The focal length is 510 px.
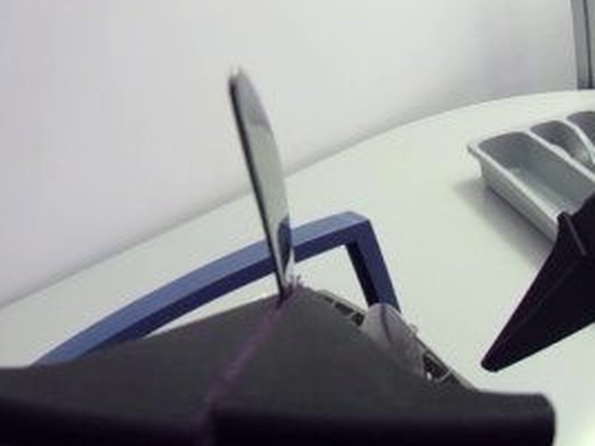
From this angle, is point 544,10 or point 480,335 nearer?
point 480,335

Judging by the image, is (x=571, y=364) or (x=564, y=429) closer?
(x=564, y=429)

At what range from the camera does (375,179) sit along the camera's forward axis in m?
0.74

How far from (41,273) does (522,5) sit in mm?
1126

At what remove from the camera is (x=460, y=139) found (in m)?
0.79

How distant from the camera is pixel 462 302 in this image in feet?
1.55

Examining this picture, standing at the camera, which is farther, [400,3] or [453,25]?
[453,25]

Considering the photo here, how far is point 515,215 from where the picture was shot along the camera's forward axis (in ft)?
1.86

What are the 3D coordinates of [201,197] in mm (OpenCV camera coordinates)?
(-153, -39, 794)

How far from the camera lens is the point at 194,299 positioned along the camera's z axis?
20.7 centimetres

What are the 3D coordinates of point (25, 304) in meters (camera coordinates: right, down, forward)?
(-0.398, 0.128, 0.661)

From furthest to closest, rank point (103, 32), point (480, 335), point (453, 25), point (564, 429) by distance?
point (453, 25) > point (103, 32) > point (480, 335) > point (564, 429)

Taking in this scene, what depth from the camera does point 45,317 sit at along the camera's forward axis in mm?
621

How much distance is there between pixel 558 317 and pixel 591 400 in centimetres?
18.8

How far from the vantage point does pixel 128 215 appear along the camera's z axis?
0.74 m

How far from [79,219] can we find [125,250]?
0.299 ft

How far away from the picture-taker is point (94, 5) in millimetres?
615

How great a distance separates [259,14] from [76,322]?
1.725ft

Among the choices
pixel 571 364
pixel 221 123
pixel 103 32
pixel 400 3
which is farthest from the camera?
pixel 400 3

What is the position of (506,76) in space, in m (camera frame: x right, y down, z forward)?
(0.482, -0.328, 1.053)

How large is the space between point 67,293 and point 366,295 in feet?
1.74

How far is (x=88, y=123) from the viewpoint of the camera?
2.193ft

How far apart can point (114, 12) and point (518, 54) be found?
88.6 cm
